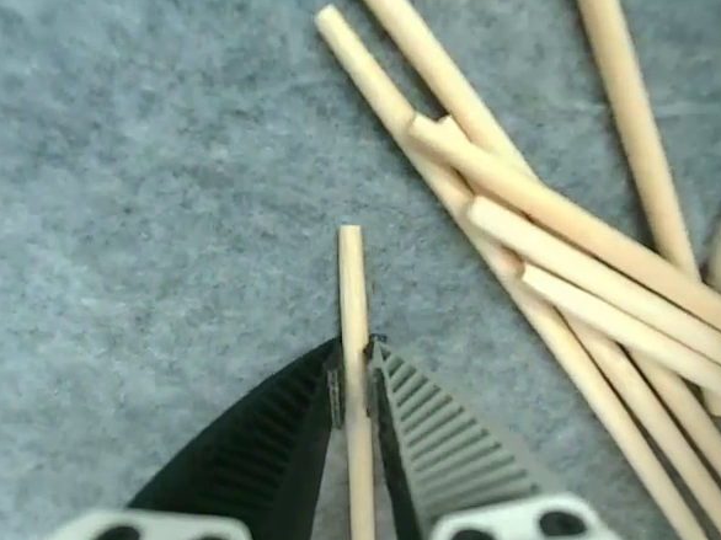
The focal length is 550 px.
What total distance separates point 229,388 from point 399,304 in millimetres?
41

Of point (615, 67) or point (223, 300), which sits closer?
point (615, 67)

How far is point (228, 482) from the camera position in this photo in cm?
8.8

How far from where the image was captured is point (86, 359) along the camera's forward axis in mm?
116

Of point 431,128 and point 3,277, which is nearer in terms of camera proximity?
point 431,128

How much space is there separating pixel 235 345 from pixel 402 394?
3.6 cm

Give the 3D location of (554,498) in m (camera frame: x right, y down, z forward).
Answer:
(0.028, 0.033, 0.079)

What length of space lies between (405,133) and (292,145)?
0.066ft

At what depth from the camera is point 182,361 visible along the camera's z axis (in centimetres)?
11.5

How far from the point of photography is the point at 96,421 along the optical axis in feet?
0.400

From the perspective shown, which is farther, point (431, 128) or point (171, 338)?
point (171, 338)

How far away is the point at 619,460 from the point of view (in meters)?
0.125

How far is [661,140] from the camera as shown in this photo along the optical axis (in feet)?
0.314

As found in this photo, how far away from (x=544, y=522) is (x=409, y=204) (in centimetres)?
5.5

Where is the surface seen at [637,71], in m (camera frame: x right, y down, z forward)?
(0.045, -0.032, 0.089)

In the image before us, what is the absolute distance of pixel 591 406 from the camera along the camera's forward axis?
0.388 ft

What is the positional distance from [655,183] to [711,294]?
0.071 feet

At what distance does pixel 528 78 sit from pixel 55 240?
0.293 ft

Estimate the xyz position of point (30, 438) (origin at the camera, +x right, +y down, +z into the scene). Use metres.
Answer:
(-0.073, 0.037, 0.125)

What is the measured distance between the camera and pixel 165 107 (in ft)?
0.311

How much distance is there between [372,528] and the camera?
12.8 centimetres
